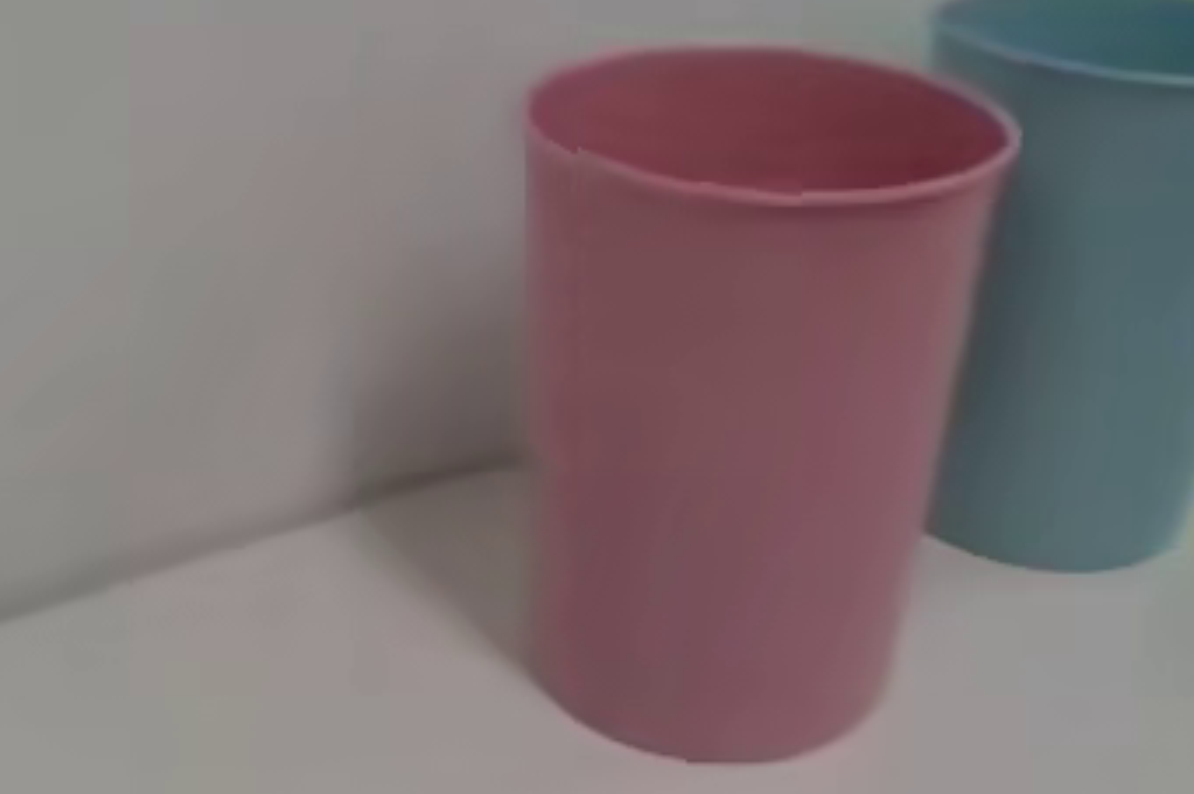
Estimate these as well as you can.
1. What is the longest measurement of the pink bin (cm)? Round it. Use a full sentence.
Physically, the pink bin is about 27 cm in length.
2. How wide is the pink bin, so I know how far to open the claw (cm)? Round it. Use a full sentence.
The pink bin is roughly 14 cm across.
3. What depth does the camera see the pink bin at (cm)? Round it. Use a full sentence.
The distance from the camera to the pink bin is 41 cm.
